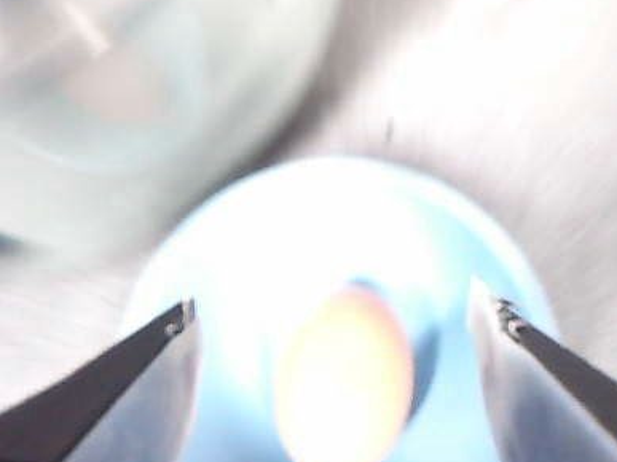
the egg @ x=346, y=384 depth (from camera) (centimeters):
21.2
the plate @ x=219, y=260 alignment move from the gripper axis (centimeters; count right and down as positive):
(-3.8, +3.1)
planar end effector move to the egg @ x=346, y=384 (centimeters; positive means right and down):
(+0.1, +6.1)
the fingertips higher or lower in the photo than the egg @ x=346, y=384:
higher
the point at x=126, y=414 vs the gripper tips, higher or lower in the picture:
lower
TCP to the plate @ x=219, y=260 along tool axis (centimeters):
8.1
